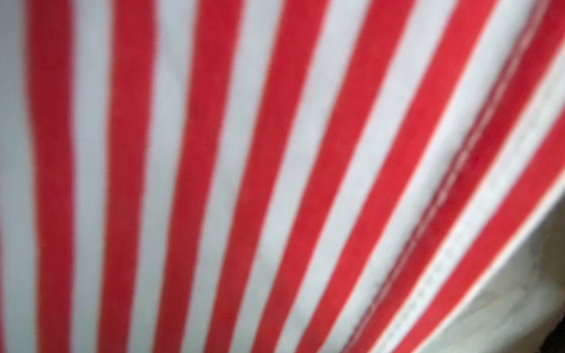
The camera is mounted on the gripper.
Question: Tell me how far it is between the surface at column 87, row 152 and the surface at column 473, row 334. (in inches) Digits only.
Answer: 4.3

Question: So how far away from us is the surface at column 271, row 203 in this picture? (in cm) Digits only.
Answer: 7.1

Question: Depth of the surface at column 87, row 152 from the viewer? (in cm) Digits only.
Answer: 6.3

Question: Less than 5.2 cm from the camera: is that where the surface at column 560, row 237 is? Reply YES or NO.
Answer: NO

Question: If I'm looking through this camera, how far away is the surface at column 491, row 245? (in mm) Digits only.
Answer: 89

